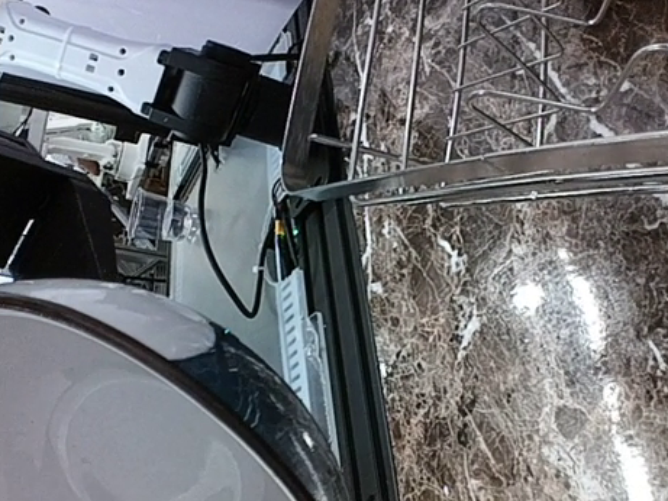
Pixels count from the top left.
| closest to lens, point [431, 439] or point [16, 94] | Point [431, 439] |
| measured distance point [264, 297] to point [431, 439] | 26.3 cm |
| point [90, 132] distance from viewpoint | 116.5 cm |
